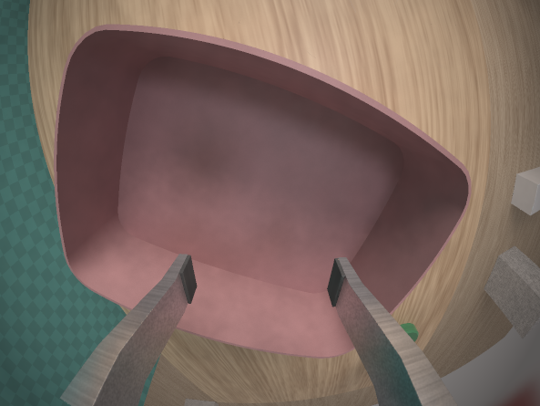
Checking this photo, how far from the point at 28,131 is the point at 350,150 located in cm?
64.9

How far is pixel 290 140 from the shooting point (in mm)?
178

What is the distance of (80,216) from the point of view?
0.443 feet

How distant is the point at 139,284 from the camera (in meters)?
0.167

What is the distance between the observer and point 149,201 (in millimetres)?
198

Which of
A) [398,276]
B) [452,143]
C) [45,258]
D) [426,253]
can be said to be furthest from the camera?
[45,258]

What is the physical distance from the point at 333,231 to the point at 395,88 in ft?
0.485

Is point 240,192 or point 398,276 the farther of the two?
point 240,192

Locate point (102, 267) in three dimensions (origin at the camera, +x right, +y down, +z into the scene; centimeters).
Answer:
(-15.3, 6.0, 15.9)

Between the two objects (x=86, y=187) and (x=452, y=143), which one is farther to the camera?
(x=452, y=143)

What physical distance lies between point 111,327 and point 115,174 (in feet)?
1.869

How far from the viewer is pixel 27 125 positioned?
0.274 m

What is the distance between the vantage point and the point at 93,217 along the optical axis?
6.12 inches

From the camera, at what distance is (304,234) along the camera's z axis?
214mm

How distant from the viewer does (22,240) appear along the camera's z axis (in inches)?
9.98

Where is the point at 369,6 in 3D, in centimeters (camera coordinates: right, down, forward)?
(9.0, -17.1, 12.9)

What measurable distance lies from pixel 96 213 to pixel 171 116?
112mm

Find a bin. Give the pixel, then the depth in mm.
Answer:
(242, 185), 193 mm
